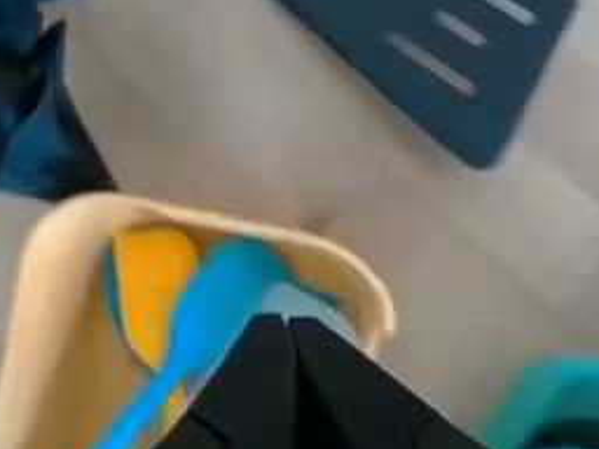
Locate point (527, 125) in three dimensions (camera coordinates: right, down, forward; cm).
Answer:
(10.2, -4.5, 35.5)

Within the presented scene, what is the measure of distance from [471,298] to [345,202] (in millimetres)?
72

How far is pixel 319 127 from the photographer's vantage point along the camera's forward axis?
35.8 centimetres

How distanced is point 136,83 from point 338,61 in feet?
0.32

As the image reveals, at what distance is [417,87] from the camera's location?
322 millimetres

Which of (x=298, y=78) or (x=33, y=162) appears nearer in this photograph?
(x=33, y=162)

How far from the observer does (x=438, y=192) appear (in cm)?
35.6

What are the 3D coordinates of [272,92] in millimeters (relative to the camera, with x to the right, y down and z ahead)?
(-14, -62, 359)

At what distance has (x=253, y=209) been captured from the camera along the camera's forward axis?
360mm

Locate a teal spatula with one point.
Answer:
[221, 326]

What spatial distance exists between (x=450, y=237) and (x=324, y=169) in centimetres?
6.5

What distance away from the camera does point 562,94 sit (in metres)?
0.35

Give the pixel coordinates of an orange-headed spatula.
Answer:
[150, 295]

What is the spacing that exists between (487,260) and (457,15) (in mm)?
111

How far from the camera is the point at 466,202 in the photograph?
1.168 feet

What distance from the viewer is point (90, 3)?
0.36 meters

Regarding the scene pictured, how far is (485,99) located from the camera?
0.31m

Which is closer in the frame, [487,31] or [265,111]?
[487,31]

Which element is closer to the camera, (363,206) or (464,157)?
(464,157)
